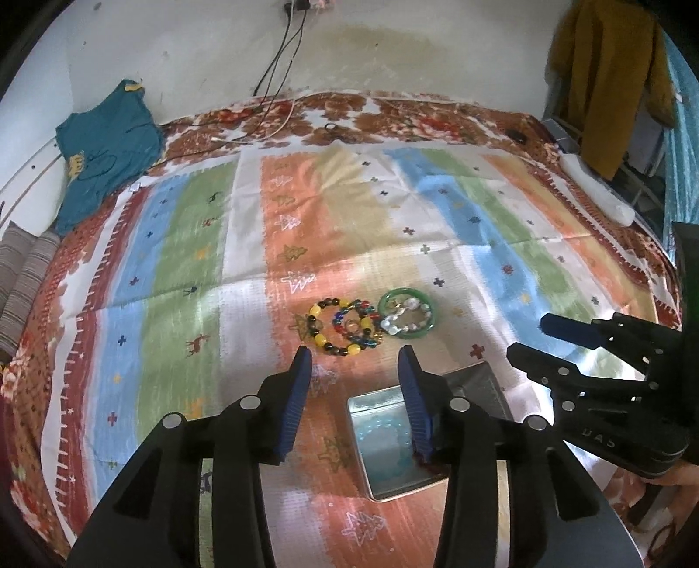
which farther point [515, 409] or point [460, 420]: point [515, 409]
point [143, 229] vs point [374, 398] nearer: point [374, 398]
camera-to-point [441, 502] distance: 0.188 m
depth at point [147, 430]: 0.200 m
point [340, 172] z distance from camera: 0.530 m
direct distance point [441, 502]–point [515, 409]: 0.133 m
